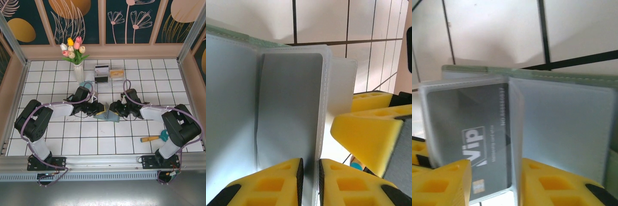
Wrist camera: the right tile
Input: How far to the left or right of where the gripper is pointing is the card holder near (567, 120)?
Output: Roughly 4.0 cm to the right for the card holder near (567, 120).
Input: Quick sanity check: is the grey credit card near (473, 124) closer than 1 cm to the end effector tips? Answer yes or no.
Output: No
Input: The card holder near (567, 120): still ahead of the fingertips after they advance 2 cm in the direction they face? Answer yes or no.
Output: No
